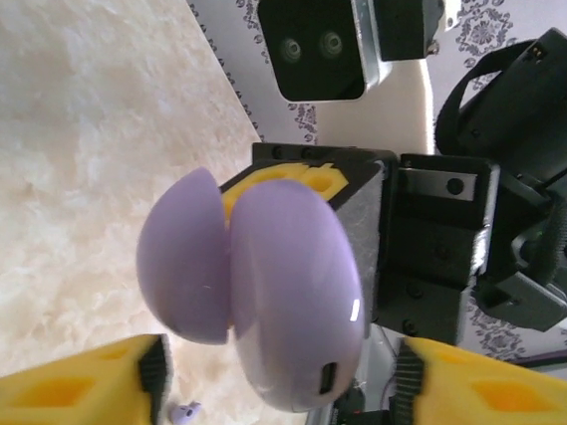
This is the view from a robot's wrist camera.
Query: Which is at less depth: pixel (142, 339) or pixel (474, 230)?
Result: Pixel (142, 339)
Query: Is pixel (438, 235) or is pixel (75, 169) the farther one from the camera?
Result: Pixel (75, 169)
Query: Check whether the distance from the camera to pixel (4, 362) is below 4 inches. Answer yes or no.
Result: No
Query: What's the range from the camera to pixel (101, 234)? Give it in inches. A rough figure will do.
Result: 12 inches
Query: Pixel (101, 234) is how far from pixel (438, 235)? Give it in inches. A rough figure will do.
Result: 10 inches
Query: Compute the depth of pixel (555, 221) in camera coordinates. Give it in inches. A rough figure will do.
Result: 8 inches
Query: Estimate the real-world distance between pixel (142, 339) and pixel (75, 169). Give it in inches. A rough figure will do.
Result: 10 inches
